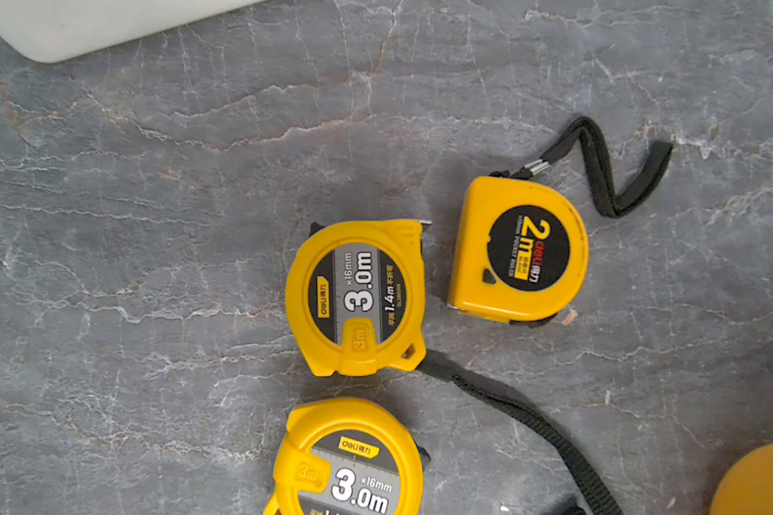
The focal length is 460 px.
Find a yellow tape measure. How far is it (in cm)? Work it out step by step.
Pixel: (345, 502)
Opposite edges: (277, 460), (420, 501)
Span in the image = √((420 - 277)² + (501 - 460)²) = 149 px
Actual span ≈ 5.8 cm
Distance from the camera = focal length · actual span / span in the image = 460 · 5.8 / 149 = 17.9 cm
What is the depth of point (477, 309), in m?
0.197
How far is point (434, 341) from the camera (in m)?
0.218
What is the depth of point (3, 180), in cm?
21.7
